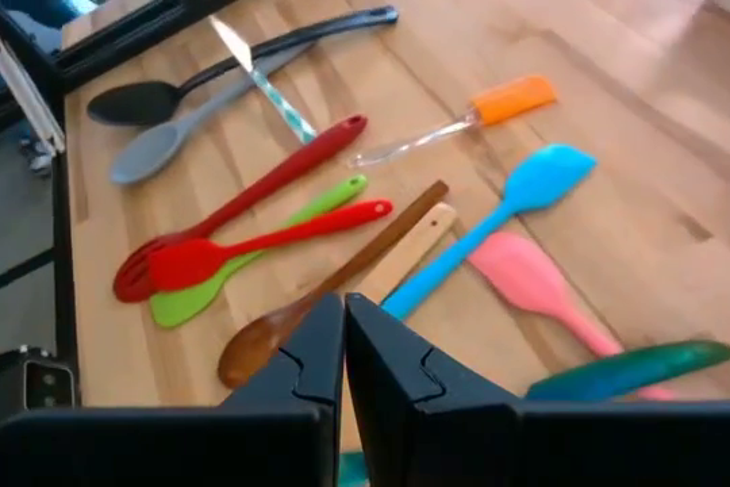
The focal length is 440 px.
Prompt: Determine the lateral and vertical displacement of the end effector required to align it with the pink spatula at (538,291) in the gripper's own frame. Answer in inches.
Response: You'd move 5.4 inches to the right and 2.9 inches down.

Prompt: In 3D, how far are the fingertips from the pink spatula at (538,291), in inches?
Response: 8.7 inches from the fingertips.

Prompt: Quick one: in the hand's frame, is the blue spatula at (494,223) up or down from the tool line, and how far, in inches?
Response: The up/down move of the end effector in its own frame that lines it up with the blue spatula at (494,223) is 1.7 inches down.

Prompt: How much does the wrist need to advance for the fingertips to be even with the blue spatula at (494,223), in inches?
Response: 8.0 inches.

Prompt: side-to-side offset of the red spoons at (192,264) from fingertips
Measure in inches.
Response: 4.2 inches to the left or so.

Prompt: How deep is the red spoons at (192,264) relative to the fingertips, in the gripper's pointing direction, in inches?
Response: Roughly 9.4 inches ahead of the tips.

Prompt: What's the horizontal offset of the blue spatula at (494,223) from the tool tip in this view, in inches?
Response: 4.8 inches to the right.

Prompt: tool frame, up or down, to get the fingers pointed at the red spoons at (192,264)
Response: To aim directly at the red spoons at (192,264), the end effector must shift, in its own frame, down.

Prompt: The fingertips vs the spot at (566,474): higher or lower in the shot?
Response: In the shot, the fingertips appear higher than the spot at (566,474).

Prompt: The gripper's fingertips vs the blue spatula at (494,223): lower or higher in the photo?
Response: The gripper's fingertips are lower in the photo.

